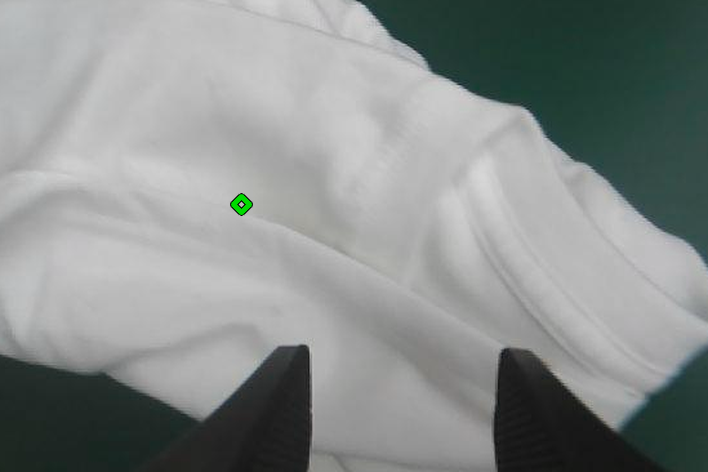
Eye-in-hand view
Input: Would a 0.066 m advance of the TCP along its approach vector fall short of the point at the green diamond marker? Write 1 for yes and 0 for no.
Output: 1
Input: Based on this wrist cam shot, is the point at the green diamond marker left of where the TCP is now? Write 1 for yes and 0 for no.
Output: 1
